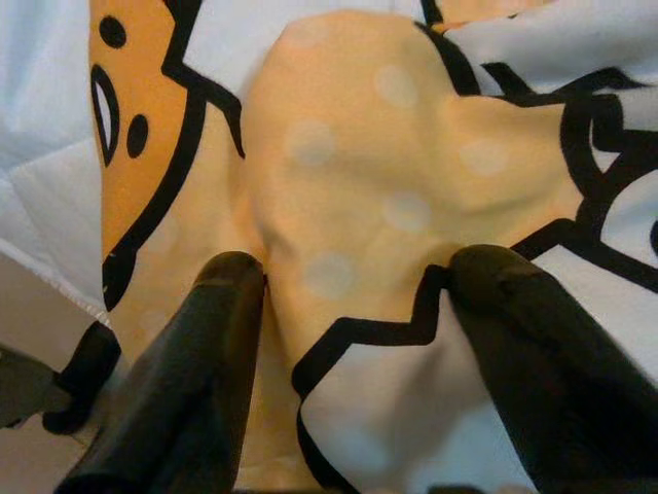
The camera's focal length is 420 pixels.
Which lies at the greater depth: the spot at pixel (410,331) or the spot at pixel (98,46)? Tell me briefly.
The spot at pixel (98,46) is more distant.
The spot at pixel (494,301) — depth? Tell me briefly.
The spot at pixel (494,301) sits about 0.081 m away.
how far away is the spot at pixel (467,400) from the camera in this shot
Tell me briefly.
The spot at pixel (467,400) sits about 0.093 m away.
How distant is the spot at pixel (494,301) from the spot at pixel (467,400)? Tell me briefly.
About 0.027 m.
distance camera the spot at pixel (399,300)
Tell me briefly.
Looks like 0.094 m.
